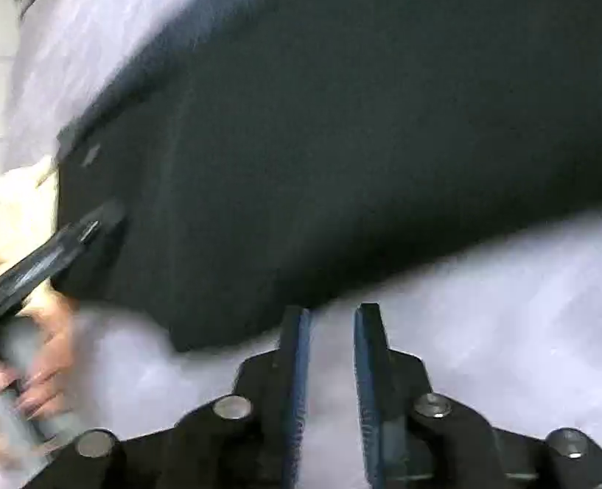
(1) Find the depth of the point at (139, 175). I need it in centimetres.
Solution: Depth: 33.8 centimetres.
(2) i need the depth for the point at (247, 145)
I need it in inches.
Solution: The point at (247, 145) sits about 9.0 inches away.
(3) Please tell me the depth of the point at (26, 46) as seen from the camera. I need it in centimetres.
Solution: Roughly 83.4 centimetres from the viewpoint.
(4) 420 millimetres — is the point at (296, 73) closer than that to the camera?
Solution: yes
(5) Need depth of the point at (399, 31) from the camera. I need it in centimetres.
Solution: 16.2 centimetres or so.
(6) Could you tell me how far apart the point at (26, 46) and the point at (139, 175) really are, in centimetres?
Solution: Around 81.1 centimetres.
